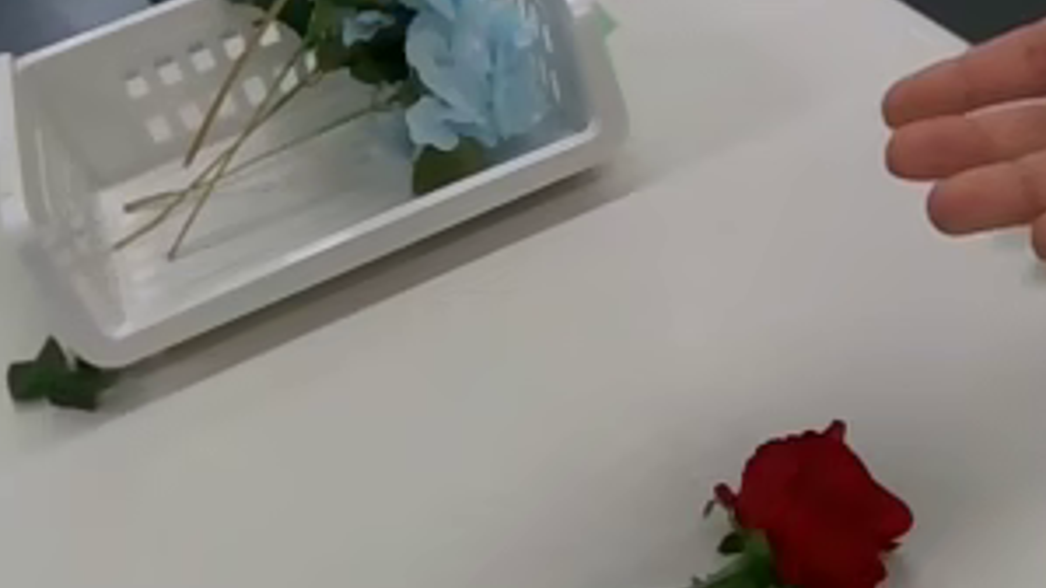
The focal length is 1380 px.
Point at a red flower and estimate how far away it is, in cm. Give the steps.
Location: (823, 519)
Edge pixels: (773, 558), (872, 480)
Apparent span = √((872 − 773)² + (558 − 480)²) = 126 px
True span ≈ 5.4 cm
Depth = focal length × true span ÷ apparent span = 1380 × 5.4 ÷ 126 = 59.1 cm
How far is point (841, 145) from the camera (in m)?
0.875
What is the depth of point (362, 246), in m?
0.837
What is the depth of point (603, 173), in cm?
90.6
